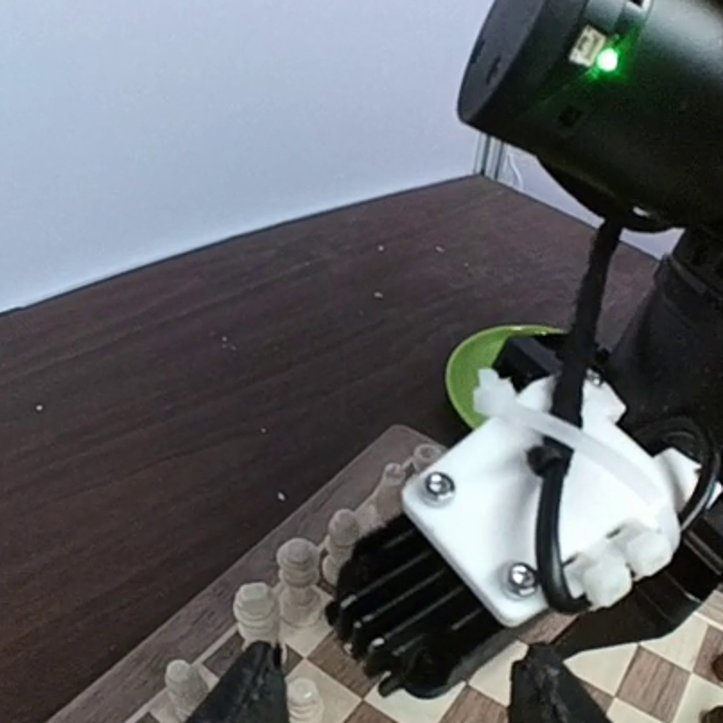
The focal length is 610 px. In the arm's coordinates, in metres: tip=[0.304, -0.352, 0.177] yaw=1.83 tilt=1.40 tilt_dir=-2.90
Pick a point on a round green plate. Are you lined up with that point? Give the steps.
Round green plate: at (474, 350)
Going straight down, the gripper lands: below the image
Error right in the image ≈ 0.067 m
Error up in the image ≈ 0.307 m
Image right, in the arm's axes = (cos(yaw), sin(yaw)) = (cos(1.83), sin(1.83)) = (-0.256, 0.967)
Image up, in the arm's axes = (-sin(yaw), cos(yaw)) = (-0.967, -0.256)
Move = error right × image right + error up × image up = 0.067 × (-0.256, 0.967) + 0.307 × (-0.967, -0.256) = (-0.314, -0.014) m
Goal = tip + move = (0.304, -0.352) + (-0.314, -0.014) = (-0.010, -0.366) m
Length of the move = √((-0.314)² + (-0.014)²) = 0.314 m
Lined up (within 0.02 m)? 0.314 ≥ 0.02, so no
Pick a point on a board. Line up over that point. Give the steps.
Board: at (653, 689)
Going straight down, the gripper lands: below the image
Error right in the image ≈ 0.126 m
Error up in the image ≈ 0.054 m
Image right, in the arm's axes = (cos(yaw), sin(yaw)) = (cos(1.83), sin(1.83)) = (-0.256, 0.967)
Image up, in the arm's axes = (-sin(yaw), cos(yaw)) = (-0.967, -0.256)
Move = error right × image right + error up × image up = 0.126 × (-0.256, 0.967) + 0.054 × (-0.967, -0.256) = (-0.084, 0.108) m
Goal = tip + move = (0.304, -0.352) + (-0.084, 0.108) = (0.220, -0.244) m
Length of the move = √((-0.084)² + 0.108²) = 0.137 m
Lined up to begin with (within 0.02 m)? 0.137 ≥ 0.02, so no
